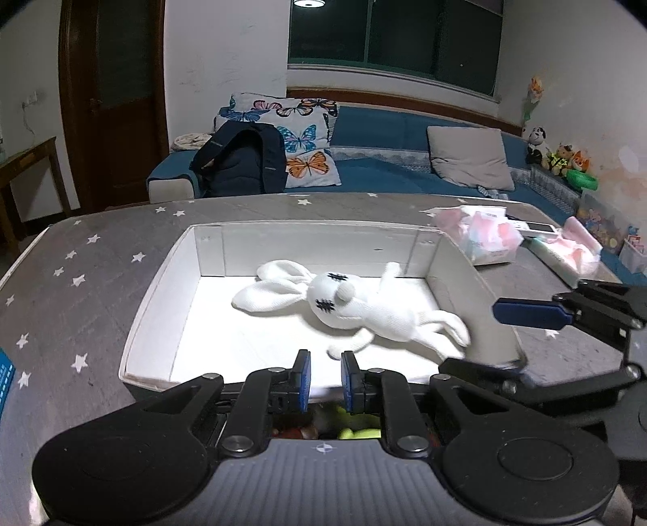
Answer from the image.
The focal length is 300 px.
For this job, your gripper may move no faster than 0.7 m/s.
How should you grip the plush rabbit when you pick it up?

Gently, around its soft body

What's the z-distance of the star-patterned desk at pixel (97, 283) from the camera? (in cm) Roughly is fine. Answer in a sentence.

I'd estimate 31 centimetres.

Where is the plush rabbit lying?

The plush rabbit is lying in the white open box on the table.

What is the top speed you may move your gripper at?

0.7 m/s

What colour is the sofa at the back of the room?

Blue

